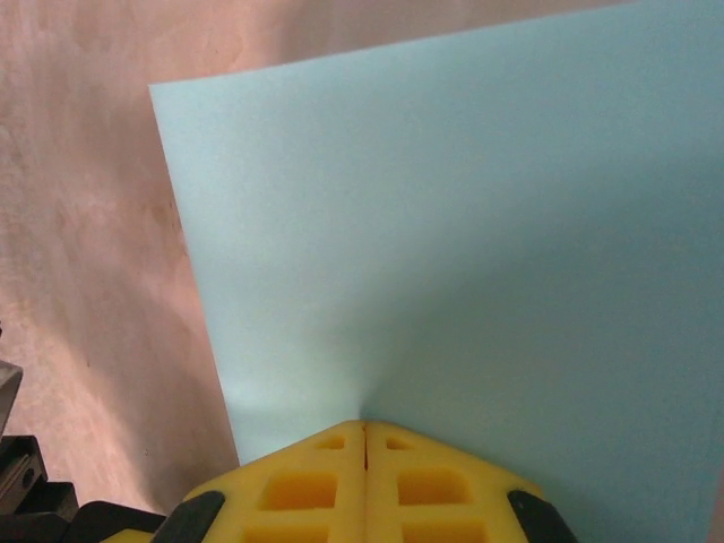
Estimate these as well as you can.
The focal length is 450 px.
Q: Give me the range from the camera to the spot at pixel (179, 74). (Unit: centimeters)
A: 12.0
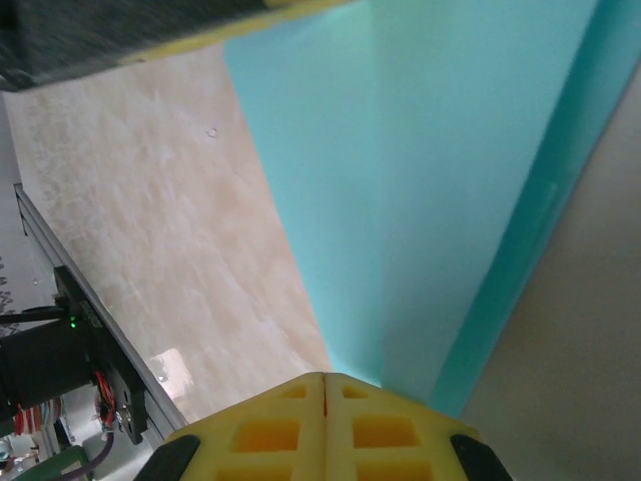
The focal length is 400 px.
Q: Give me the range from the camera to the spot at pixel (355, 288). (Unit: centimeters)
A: 10.5
